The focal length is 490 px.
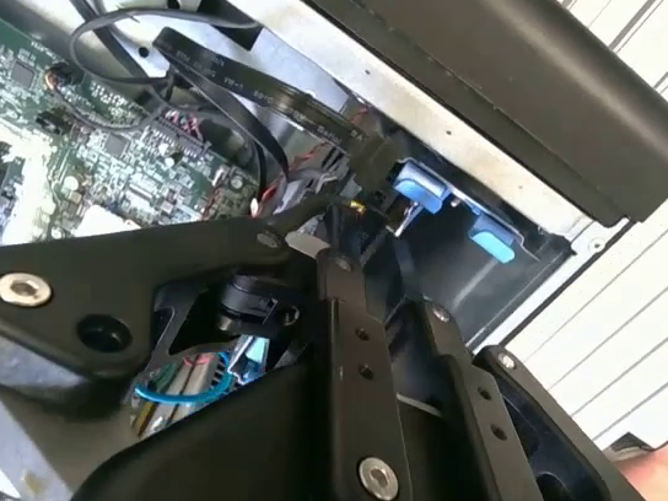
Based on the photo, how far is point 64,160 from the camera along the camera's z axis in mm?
303

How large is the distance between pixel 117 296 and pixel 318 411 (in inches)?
1.44

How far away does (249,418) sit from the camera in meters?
0.074

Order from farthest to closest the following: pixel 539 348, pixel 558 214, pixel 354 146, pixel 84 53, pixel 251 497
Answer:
pixel 539 348
pixel 84 53
pixel 558 214
pixel 354 146
pixel 251 497

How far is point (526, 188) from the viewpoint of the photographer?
14.4 cm

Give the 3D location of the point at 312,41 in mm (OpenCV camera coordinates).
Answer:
(-6, -55, 128)

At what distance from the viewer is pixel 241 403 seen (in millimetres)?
76

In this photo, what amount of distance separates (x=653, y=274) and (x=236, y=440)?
36.3 cm

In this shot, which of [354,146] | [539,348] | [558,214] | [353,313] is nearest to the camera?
[353,313]

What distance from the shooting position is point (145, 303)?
7.8cm

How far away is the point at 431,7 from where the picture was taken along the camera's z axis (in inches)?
4.85

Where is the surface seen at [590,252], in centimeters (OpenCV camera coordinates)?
(8.2, 0.1, 15.3)

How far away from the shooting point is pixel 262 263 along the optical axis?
0.105m

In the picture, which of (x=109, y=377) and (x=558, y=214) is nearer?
(x=109, y=377)

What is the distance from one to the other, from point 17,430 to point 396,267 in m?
0.098

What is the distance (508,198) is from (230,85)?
86mm

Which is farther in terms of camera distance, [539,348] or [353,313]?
[539,348]

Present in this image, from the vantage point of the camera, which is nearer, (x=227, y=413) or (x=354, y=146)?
(x=227, y=413)

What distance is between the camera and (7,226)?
0.325 metres

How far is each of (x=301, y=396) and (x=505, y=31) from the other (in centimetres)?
10.5

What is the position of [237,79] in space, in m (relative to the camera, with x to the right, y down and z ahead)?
(-0.024, -0.043, 0.123)

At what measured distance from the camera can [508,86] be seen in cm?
13.1

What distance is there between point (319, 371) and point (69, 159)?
280mm
